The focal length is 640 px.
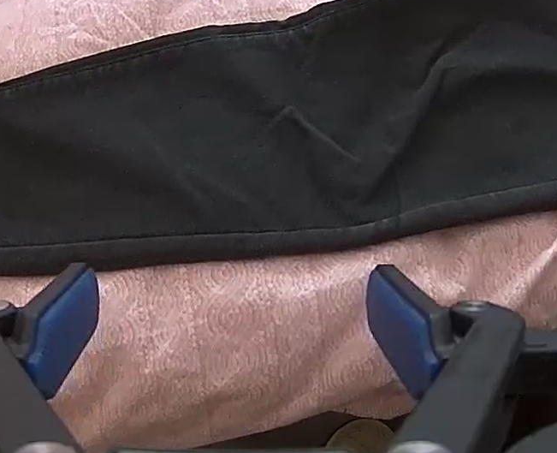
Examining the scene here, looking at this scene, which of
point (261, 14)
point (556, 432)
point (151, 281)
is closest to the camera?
point (556, 432)

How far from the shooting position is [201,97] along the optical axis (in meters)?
0.397

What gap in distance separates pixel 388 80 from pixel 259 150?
97 mm

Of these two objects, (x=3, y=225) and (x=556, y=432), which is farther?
(x=3, y=225)

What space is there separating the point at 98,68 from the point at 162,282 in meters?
0.149

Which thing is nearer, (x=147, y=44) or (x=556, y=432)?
(x=556, y=432)

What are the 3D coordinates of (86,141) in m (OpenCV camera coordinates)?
(-0.121, -0.052, 0.390)

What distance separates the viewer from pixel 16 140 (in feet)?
1.283

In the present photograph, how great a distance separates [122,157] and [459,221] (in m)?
0.212

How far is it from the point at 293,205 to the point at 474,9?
19.1 centimetres

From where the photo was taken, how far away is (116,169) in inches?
15.22

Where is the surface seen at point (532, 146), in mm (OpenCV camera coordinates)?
(168, -48, 396)

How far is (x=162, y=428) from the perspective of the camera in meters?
0.368

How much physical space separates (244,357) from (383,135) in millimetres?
160

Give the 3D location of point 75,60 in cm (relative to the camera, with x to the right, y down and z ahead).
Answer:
(-14.0, -11.2, 41.4)

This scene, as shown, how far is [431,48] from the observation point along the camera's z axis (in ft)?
1.339

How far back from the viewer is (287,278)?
373 millimetres

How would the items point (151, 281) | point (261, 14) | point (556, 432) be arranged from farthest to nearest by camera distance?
point (261, 14) > point (151, 281) > point (556, 432)

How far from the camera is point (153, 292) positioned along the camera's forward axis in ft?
1.216

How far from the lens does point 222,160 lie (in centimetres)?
39.0

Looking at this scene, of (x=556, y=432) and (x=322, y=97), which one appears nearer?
(x=556, y=432)

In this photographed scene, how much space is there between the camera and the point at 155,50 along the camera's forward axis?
406mm

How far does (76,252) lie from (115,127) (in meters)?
0.084
